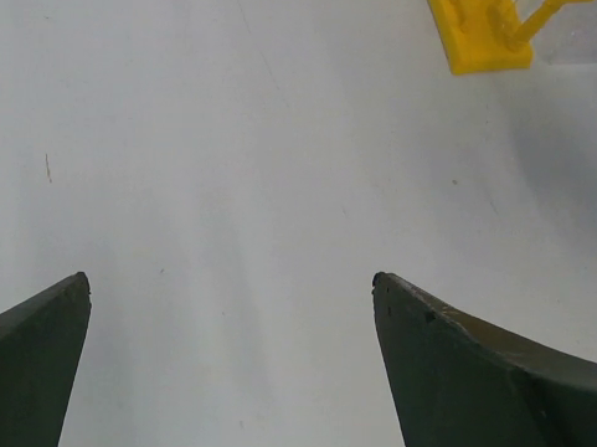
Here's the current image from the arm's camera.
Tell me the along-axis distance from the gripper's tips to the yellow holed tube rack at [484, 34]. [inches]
The yellow holed tube rack at [484, 34]: 13.4 inches.
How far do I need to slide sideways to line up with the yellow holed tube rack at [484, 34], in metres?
It's 0.232 metres to the right.
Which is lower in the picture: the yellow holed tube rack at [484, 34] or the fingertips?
The fingertips are lower in the picture.
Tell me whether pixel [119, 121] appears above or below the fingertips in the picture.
Pixel [119, 121] appears above the fingertips in the picture.
